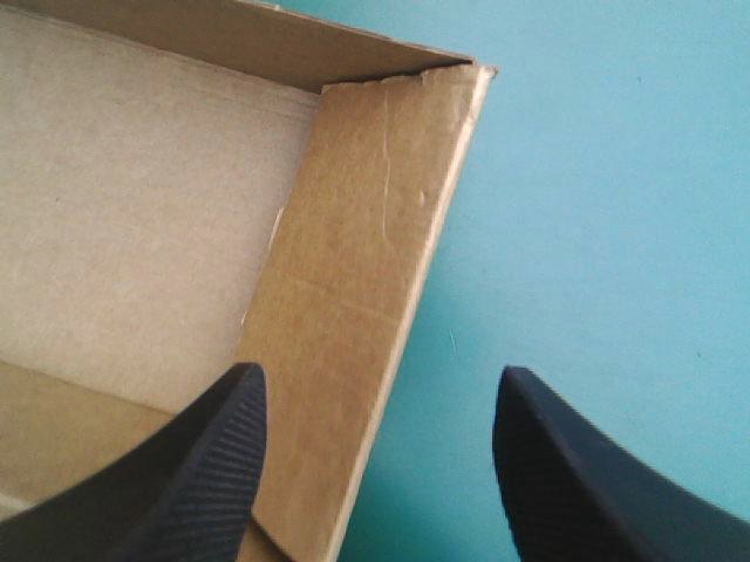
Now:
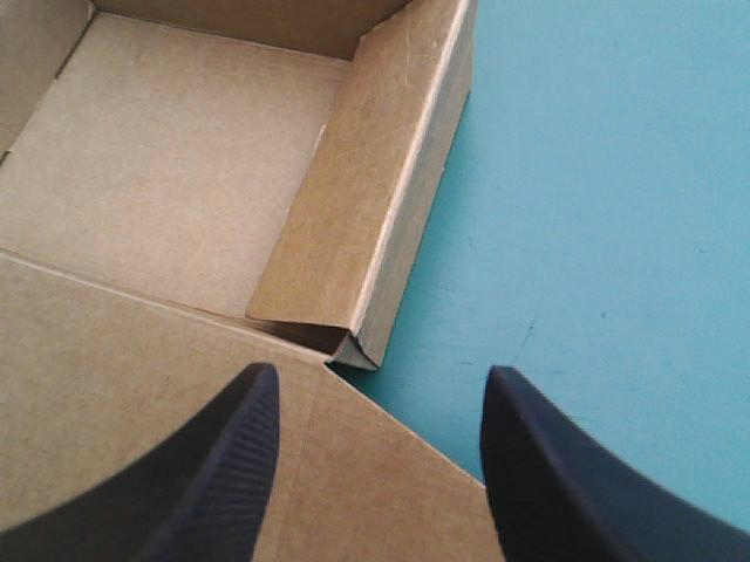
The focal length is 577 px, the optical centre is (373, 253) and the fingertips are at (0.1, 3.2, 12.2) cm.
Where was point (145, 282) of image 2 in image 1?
[80, 373]
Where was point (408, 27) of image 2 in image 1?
[386, 125]
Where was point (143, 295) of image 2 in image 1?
[78, 388]
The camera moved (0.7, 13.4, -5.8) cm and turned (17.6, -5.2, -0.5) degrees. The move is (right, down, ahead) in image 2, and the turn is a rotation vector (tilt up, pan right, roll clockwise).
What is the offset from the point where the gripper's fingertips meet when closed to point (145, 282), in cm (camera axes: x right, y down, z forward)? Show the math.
Same point in image 1: (80, 373)
Lens distortion: small
With the camera's turn undone = (80, 373) rotated by (-17.6, 5.2, 0.5) degrees = (112, 564)
Parallax in y = 564 - 282 = 282 px
Pixels from centre = 564 - 253 = 311 px
Depth = (focal length * move down - pixels from centre * move ahead) / parallax = (577 * 13.4 - 311 * (-5.8)) / 282 = (7731.8 - (-1803.8)) / 282 = 9535.6 / 282 = 33.8 cm
Right of the camera ~ -13.2 cm
Down from the camera ~ 1.7 cm
Offset = (right, down, depth) - fingertips = (-13.2, 1.7, 33.8) - (0.1, 3.2, 12.2) = (-13.3, -1.5, 21.6) cm
Between the fingers? no
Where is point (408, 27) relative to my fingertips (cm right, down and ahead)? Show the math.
Same point in image 1: (386, 125)
Lens distortion: small
With the camera's turn undone = (386, 125) rotated by (-17.6, 5.2, 0.5) degrees = (439, 305)
Parallax in y = 305 - 27 = 278 px
Pixels from centre = 305 - 253 = 52 px
Depth = (focal length * move down - pixels from centre * move ahead) / parallax = (577 * 13.4 - 52 * (-5.8)) / 278 = (7731.8 - (-301.6)) / 278 = 8033.4 / 278 = 28.9 cm
Right of the camera = (x - centre x) * depth / focal length = (408 - 373) * 28.9 / 577 = 1.8 cm
Down from the camera = (y - centre y) * depth / focal length = (27 - 253) * 28.9 / 577 = -11.3 cm
Offset = (right, down, depth) - fingertips = (1.8, -11.3, 28.9) - (0.1, 3.2, 12.2) = (1.7, -14.5, 16.7) cm
Between the fingers? no
